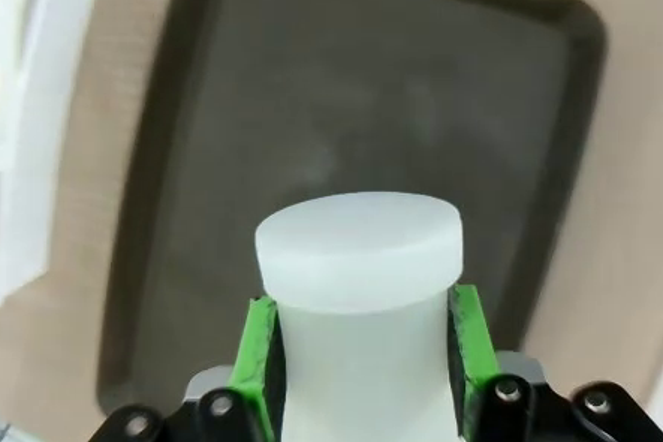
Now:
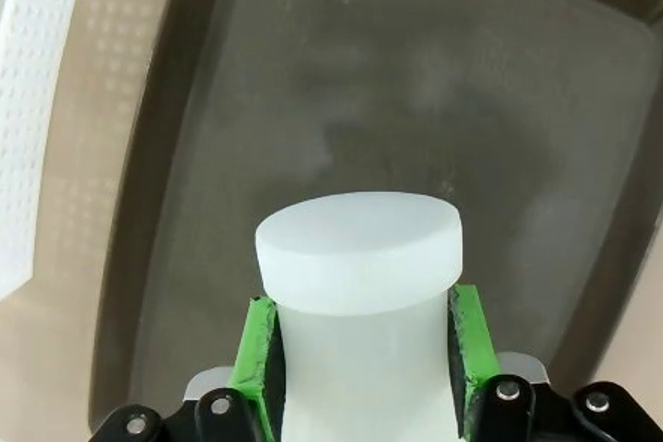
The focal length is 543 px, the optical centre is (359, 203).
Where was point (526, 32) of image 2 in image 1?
[450, 44]
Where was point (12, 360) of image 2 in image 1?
[26, 349]
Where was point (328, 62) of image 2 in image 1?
[290, 78]
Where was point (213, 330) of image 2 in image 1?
[201, 308]
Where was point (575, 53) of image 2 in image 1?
[493, 58]
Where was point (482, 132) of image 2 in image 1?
[418, 129]
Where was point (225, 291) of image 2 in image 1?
[211, 273]
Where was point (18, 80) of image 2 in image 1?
[39, 98]
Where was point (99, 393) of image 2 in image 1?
[103, 368]
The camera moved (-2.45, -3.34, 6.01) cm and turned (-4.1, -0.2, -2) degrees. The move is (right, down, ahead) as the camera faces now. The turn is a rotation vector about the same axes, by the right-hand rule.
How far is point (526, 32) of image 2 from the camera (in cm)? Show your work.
In image 1: (450, 44)
Lens distortion: too large to triangulate
Estimated depth ≈ 27.1 cm
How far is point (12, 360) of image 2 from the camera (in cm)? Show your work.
In image 1: (26, 349)
Lens distortion: too large to triangulate
Estimated depth ≈ 34.9 cm
